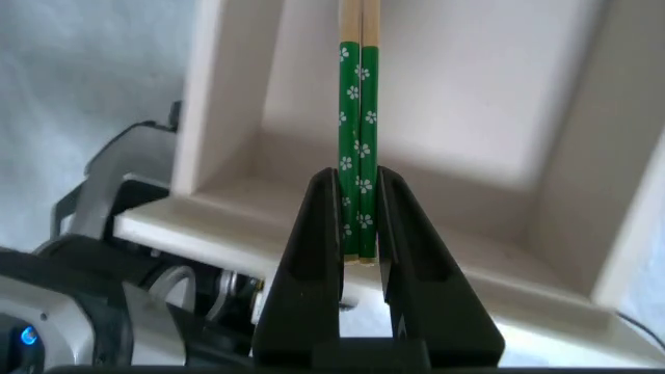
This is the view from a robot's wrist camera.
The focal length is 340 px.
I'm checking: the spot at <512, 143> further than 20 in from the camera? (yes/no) no
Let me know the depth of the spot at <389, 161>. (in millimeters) 412 mm
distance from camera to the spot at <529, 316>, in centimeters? 22.7 cm
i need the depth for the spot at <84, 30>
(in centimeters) 80.7 cm
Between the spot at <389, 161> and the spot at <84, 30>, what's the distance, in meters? 0.847 m
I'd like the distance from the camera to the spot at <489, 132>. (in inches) 15.6 in
